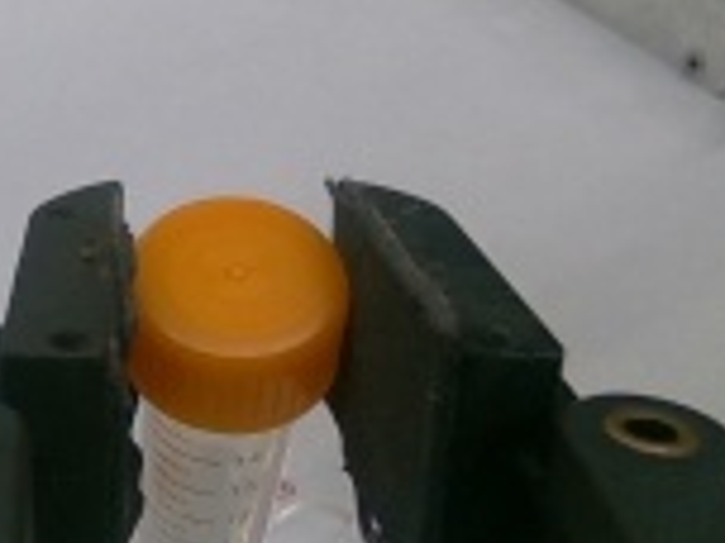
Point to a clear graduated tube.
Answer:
(212, 521)

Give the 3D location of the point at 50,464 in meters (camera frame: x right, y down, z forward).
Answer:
(-0.024, 0.015, 0.077)

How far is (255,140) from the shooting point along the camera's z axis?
0.332 meters

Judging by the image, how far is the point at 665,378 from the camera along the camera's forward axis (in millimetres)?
293

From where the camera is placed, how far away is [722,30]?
1.219 ft

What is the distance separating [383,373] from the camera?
9.4 centimetres

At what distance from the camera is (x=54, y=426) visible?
7.6cm

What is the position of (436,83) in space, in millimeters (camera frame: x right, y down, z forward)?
(23, -64, 365)

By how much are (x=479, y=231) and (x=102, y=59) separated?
140 mm

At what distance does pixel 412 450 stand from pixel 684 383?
22.1cm

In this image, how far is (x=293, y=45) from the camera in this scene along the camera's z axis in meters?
0.369

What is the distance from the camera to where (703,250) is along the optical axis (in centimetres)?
32.9

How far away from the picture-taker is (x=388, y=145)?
33.9cm

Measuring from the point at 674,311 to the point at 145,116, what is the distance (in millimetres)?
166
